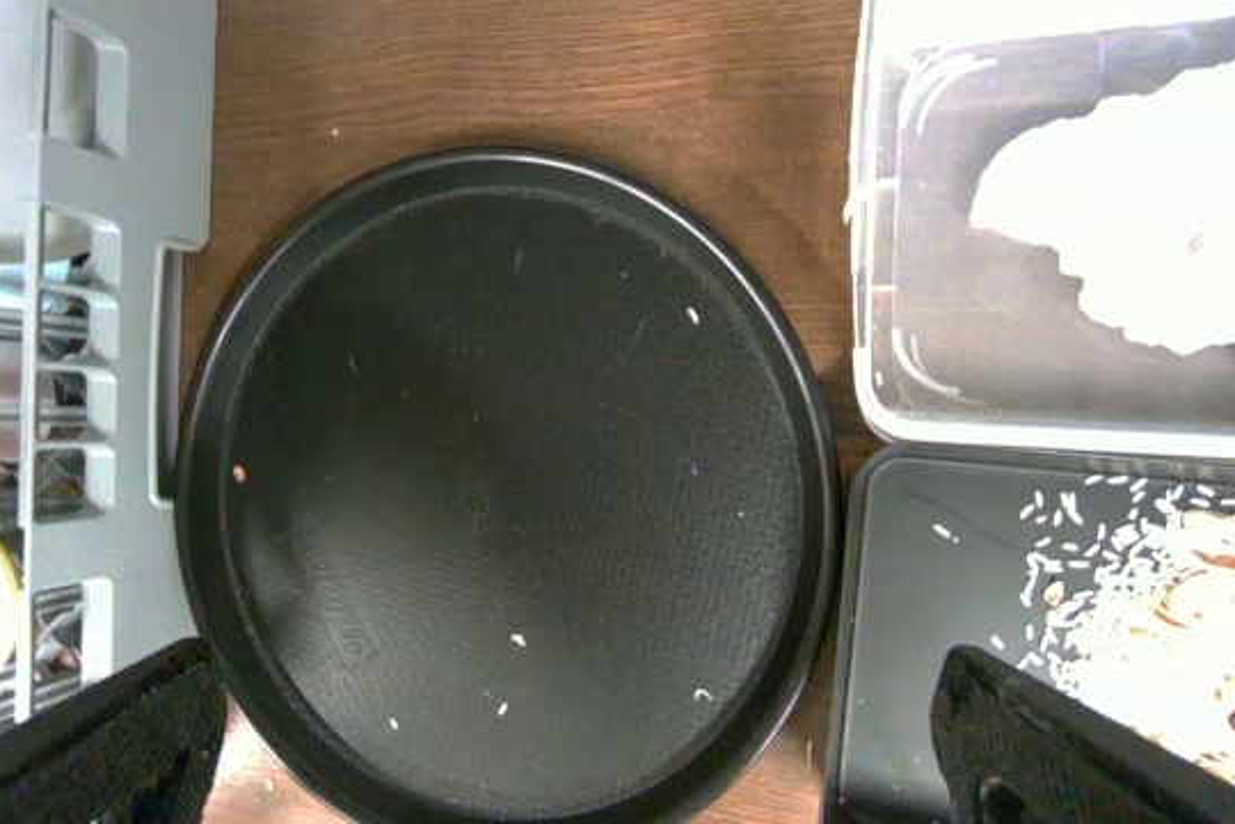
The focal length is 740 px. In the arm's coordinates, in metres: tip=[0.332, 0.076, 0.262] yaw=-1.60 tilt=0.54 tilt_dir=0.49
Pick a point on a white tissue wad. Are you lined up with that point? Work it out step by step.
White tissue wad: pixel (1153, 207)
Where the gripper would land: (740, 503)
Offset right in the picture ≈ 0.161 m
Offset up in the picture ≈ 0.121 m
Picture right, in the arm's axes = (cos(yaw), sin(yaw)) = (cos(-1.60), sin(-1.60)) = (-0.029, -1.000)
Picture up, in the arm's axes = (-sin(yaw), cos(yaw)) = (1.000, -0.029)
Move = offset right × picture right + offset up × picture up = 0.161 × (-0.029, -1.000) + 0.121 × (1.000, -0.029) = (0.116, -0.165) m
Goal = tip + move = (0.332, 0.076) + (0.116, -0.165) = (0.448, -0.089) m
Distance to move = √(0.116² + (-0.165)²) = 0.202 m
Lined up (within 0.02 m)? 0.202 ≥ 0.02, so no
